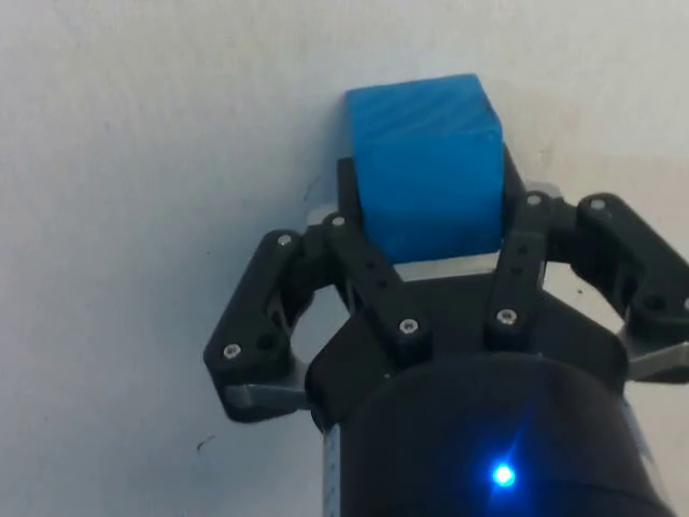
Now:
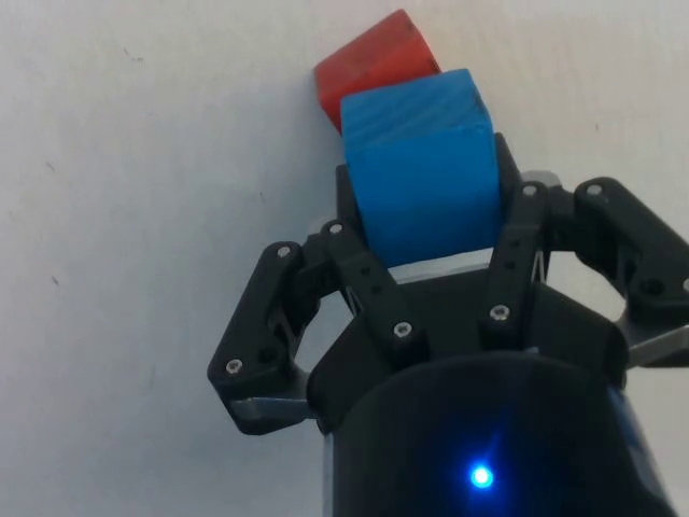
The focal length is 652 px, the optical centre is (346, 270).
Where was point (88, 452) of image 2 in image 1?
[180, 288]
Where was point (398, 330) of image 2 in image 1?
moved
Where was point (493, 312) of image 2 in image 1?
moved
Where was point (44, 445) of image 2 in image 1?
[124, 260]
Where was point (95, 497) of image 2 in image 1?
[158, 356]
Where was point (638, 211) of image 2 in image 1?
moved
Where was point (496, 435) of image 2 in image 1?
on the gripper
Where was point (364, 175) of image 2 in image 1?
moved
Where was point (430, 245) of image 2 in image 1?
moved
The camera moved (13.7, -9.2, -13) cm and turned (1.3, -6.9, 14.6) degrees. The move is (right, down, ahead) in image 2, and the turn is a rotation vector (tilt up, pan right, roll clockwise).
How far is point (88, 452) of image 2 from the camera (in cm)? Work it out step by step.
In image 1: (180, 288)
Lens distortion: small
With the camera's turn undone = (180, 288) rotated by (-1.3, 6.9, -14.6) degrees = (272, 333)
Parallax in x = 272 - 88 = 184 px
Pixels from centre = 272 - 346 = -74 px
Depth = (focal length * move right - pixels from centre * move ahead) / parallax = (652 * 13.7 - (-74) * (-13)) / 184 = (8932.4 - 962) / 184 = 7970.4 / 184 = 43.3 cm
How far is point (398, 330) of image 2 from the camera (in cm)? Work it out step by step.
In image 1: it moved, so can't triangulate
Depth: about 14.0 cm
